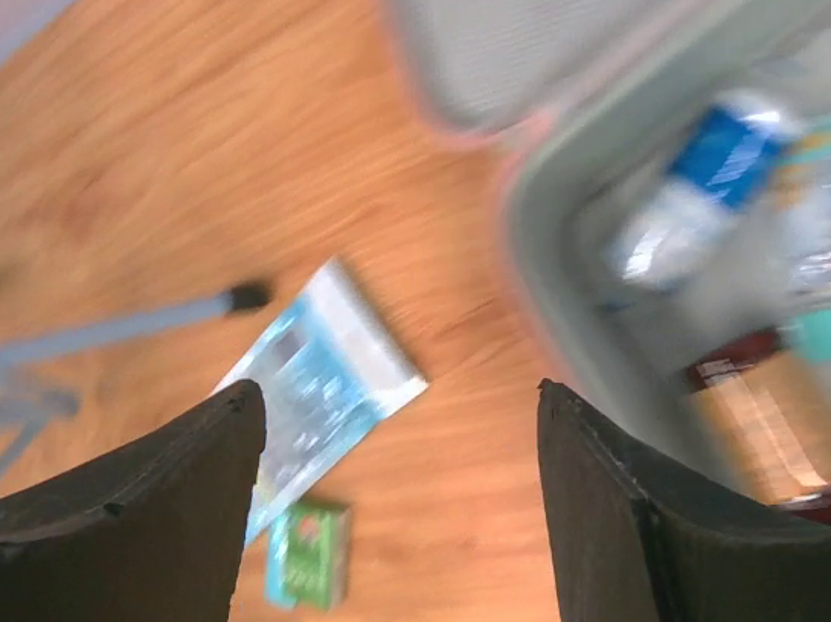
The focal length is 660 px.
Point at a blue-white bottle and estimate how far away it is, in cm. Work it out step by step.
Position in the image: (746, 131)
Opposite edges: (634, 282), (772, 100)
Size in pixels = sqrt((772 - 634)^2 + (282 - 100)^2) = 228 px
Actual size: about 8.6 cm
Distance from the camera = focal length * actual size / size in pixels = 660 * 8.6 / 228 = 24.9 cm
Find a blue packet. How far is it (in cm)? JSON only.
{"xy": [337, 378], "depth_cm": 37.4}
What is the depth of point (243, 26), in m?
0.418
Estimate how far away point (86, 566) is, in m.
0.073
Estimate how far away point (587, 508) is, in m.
0.098
